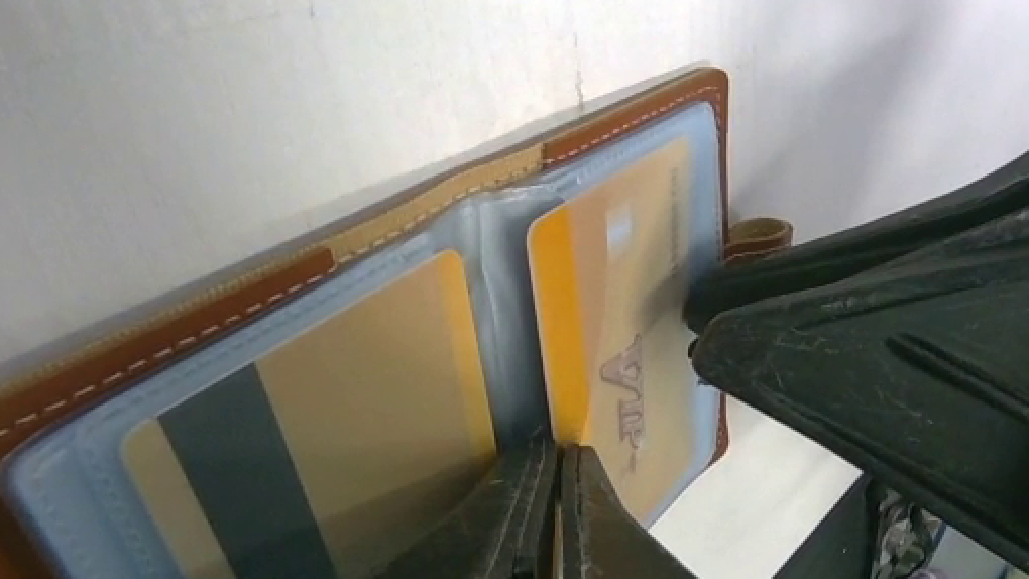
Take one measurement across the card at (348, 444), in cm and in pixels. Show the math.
Actual span ≈ 5.3 cm
Opposite edges: (168, 547), (480, 370)
Span in pixels = sqrt((480 - 168)^2 + (547 - 370)^2) = 359 px
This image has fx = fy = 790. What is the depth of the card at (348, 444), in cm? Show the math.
Depth = focal length * actual span / span in pixels = 790 * 5.3 / 359 = 11.7 cm
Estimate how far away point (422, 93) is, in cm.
11.7
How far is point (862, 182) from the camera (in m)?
0.243
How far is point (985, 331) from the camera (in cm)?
13.9
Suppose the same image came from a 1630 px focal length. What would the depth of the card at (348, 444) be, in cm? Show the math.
Depth = focal length * actual span / span in pixels = 1630 * 5.3 / 359 = 24.1 cm
